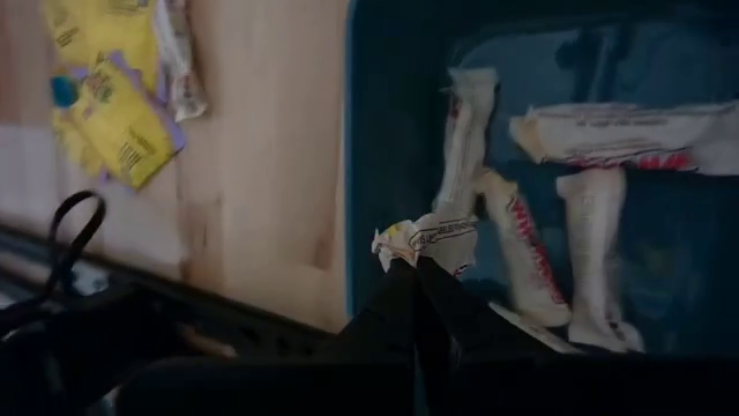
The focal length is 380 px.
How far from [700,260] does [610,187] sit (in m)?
0.048

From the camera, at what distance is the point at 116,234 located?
0.323 metres

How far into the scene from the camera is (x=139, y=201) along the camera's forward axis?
0.303 meters

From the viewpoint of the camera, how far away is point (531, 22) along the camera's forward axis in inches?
6.45

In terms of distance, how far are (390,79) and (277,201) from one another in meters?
0.131

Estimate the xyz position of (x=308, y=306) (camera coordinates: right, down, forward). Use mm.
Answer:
(-43, 65, 253)

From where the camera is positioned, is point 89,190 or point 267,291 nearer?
point 267,291

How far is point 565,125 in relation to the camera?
16.0 cm

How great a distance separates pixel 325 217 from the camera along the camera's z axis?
0.768 ft

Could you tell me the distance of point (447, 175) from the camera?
174 millimetres

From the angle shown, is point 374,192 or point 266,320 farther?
point 266,320

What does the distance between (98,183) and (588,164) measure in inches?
14.38

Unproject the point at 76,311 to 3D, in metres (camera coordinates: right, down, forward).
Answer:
(-0.200, 0.068, 0.250)

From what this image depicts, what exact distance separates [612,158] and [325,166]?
0.148m

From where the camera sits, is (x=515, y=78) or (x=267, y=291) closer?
(x=515, y=78)

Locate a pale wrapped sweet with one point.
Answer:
[430,238]

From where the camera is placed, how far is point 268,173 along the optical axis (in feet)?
0.806

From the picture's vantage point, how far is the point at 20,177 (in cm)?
36.9
